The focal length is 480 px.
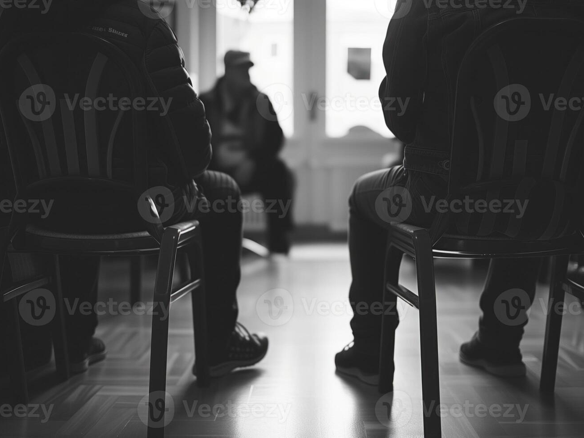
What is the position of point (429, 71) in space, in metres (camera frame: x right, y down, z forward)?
(0.29, -0.31, 1.00)

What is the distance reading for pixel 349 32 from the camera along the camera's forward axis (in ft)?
14.1

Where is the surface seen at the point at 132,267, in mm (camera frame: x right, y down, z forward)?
(-711, 214, 2172)

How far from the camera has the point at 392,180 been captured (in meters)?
1.18

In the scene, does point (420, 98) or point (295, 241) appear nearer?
point (420, 98)

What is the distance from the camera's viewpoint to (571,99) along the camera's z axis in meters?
0.90

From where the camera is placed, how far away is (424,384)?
2.97 ft

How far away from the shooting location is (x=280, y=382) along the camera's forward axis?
1.34 meters

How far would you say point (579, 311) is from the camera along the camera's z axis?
78.6 inches

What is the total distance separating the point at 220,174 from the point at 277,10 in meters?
3.36

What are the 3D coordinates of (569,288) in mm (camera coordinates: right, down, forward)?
(658, 165, 1122)

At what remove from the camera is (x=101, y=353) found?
5.01ft

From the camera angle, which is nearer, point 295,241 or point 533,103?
point 533,103

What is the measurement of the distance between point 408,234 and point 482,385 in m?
0.58

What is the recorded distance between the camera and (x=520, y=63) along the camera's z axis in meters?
0.88

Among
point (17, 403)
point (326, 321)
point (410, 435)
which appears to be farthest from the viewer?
point (326, 321)

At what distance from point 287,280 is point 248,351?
119 cm

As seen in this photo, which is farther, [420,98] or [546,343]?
[546,343]

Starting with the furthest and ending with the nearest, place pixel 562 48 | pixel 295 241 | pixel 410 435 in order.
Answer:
pixel 295 241, pixel 410 435, pixel 562 48

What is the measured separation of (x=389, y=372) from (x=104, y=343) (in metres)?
0.97

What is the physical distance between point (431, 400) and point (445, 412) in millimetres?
300

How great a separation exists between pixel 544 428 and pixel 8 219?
1406 millimetres

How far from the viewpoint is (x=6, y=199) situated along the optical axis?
1284 millimetres
